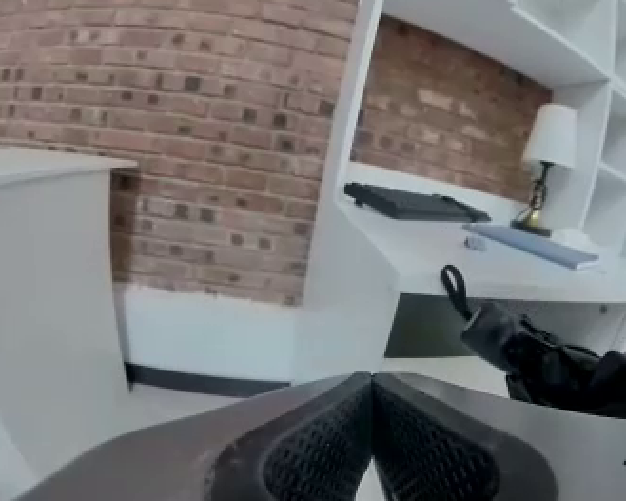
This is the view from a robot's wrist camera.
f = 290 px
the umbrella at column 566, row 366 depth: 5.3 inches.
measured depth of the spot at pixel column 210, row 191: 31.9 inches.
the spot at pixel column 212, row 305 depth value: 36.3 inches.
the spot at pixel column 332, row 400 depth (from camera): 3.3 inches.
sensor-to-spot at pixel column 368, row 140 distance: 31.1 inches.
distance camera to the spot at pixel column 198, row 50: 26.9 inches.
